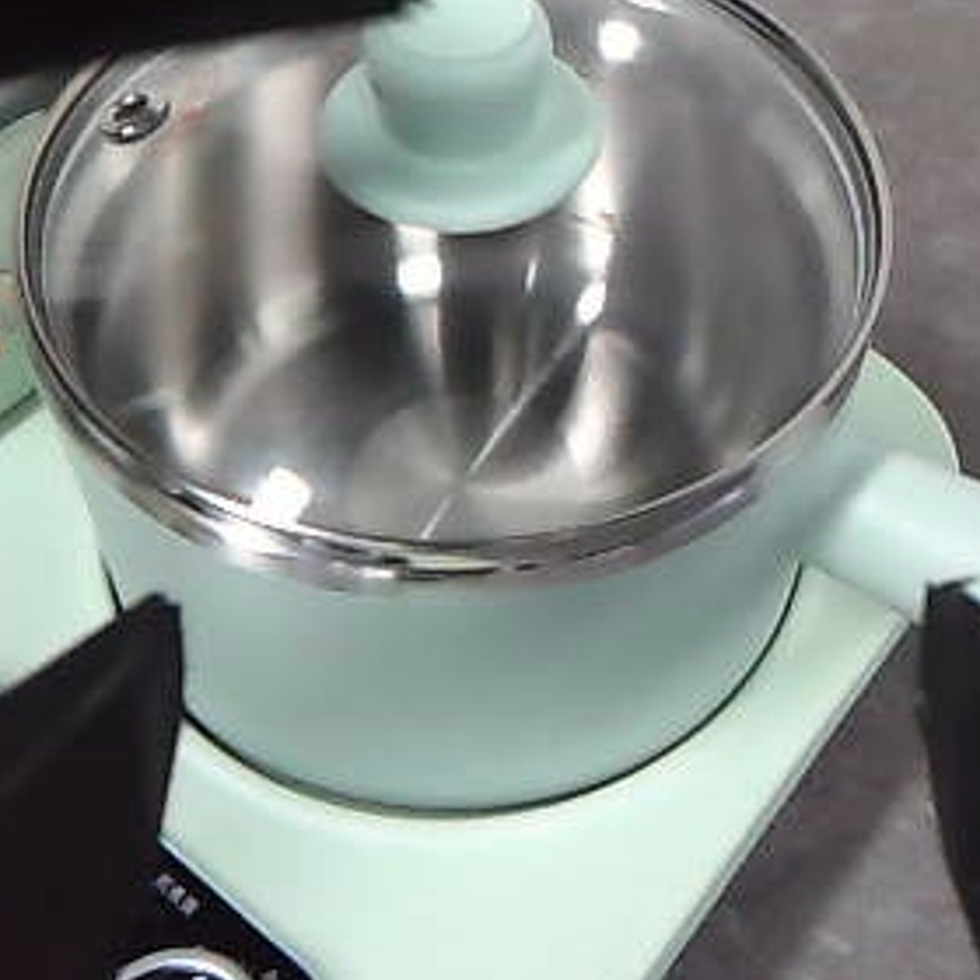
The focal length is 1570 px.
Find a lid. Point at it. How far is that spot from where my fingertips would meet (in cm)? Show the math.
Where the fingertips would meet: pixel (562, 643), depth ≈ 12.3 cm
Lid: pixel (488, 197), depth ≈ 26.1 cm
Ahead = object depth − fingertip depth = 26.1 − 12.3 = 13.8 cm
Right of the fingertips ≈ -1.1 cm
Down from the fingertips ≈ -4.1 cm
Distance = √(ahead² + right² + down²) = √(13.8² + (-1.1)² + (-4.1)²) = 14.4 cm
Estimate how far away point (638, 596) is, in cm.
25.5
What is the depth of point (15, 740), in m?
0.096
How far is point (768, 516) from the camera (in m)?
0.263
